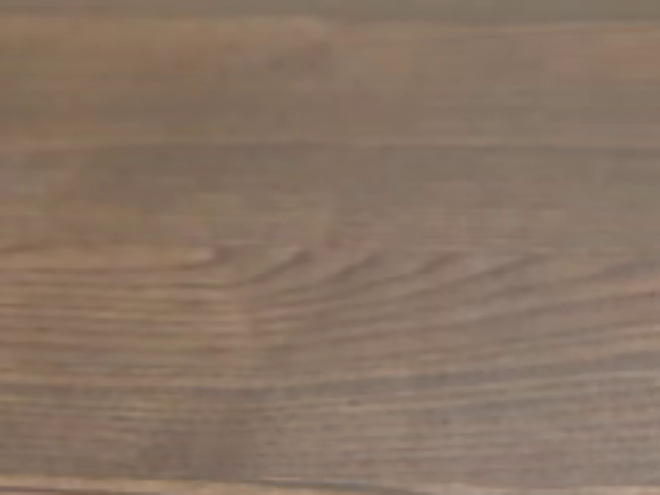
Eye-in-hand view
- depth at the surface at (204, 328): 36.7 centimeters
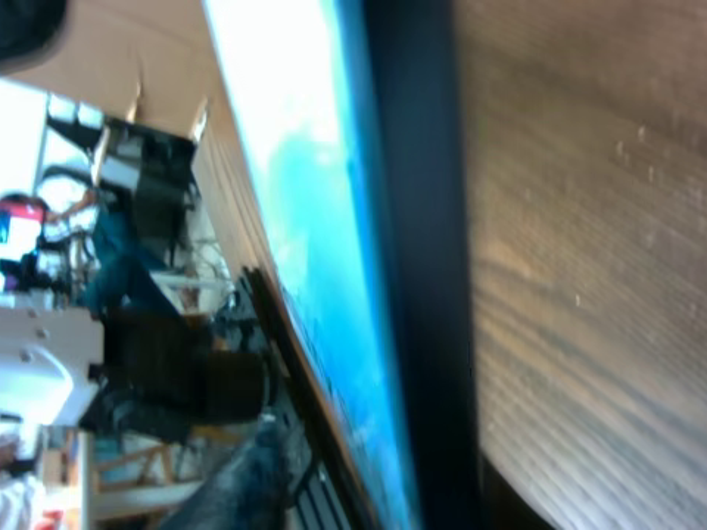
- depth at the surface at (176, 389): 35.1 centimeters
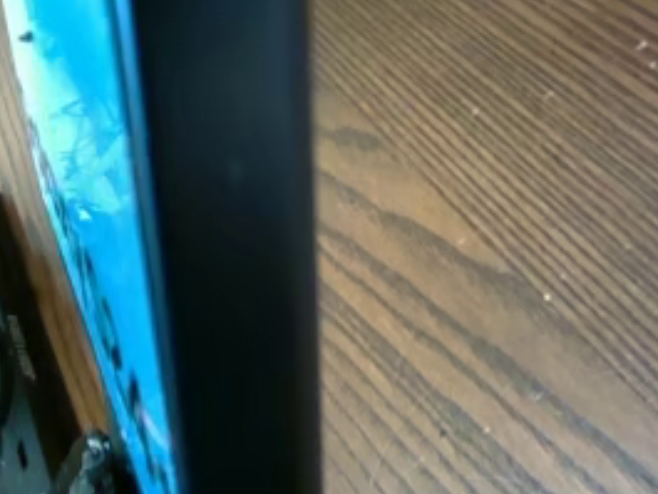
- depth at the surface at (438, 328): 26.0 centimeters
